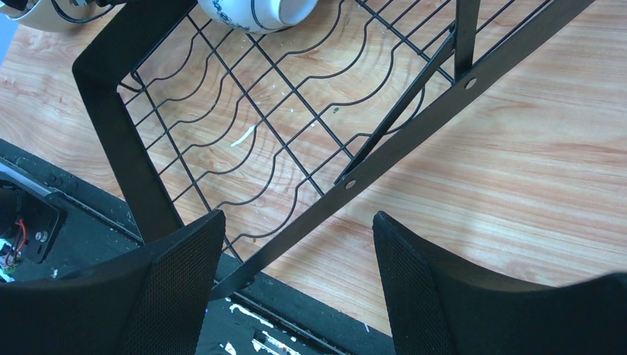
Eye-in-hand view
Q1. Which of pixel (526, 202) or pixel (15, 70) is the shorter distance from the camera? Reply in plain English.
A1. Should be pixel (526, 202).

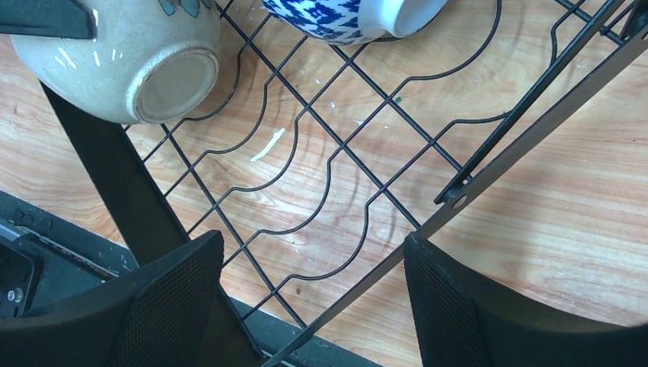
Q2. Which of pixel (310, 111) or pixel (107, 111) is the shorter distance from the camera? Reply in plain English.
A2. Should be pixel (107, 111).

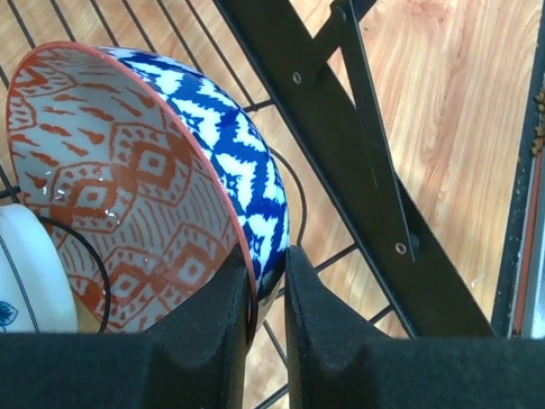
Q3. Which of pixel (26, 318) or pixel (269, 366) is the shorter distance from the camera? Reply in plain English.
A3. Should be pixel (26, 318).

